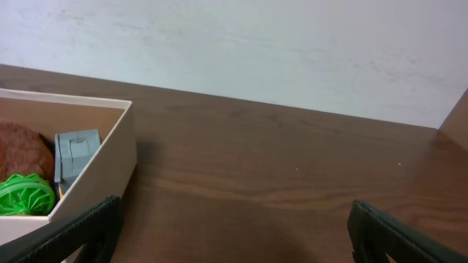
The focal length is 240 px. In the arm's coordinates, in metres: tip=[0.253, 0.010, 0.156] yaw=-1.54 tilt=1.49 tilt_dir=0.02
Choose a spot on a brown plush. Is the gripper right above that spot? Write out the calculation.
Brown plush: pixel (26, 158)
Spot straight below the gripper: below the image
Error right in the image ≈ -0.208 m
Error up in the image ≈ 0.132 m
Image right, in the arm's axes = (cos(yaw), sin(yaw)) = (cos(-1.54), sin(-1.54)) = (0.031, -1.000)
Image up, in the arm's axes = (-sin(yaw), cos(yaw)) = (1.000, 0.031)
Move = error right × image right + error up × image up = -0.208 × (0.031, -1.000) + 0.132 × (1.000, 0.031) = (0.126, 0.212) m
Target = tip + move = (0.253, 0.010) + (0.126, 0.212) = (0.379, 0.222) m
Length of the move = √(0.126² + 0.212²) = 0.247 m
Lined up (within 0.02 m)? 0.247 ≥ 0.02, so no
